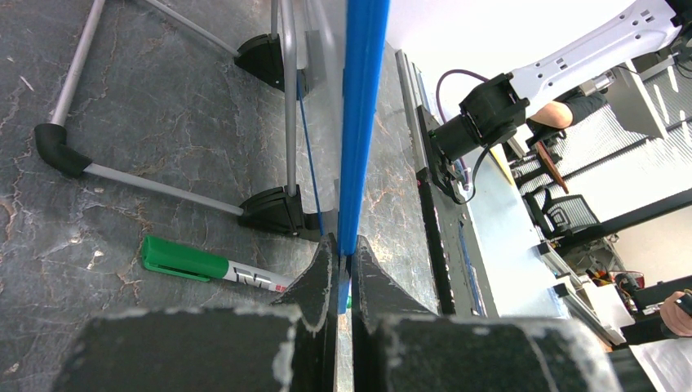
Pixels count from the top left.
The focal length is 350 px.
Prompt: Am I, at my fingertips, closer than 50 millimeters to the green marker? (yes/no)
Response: No.

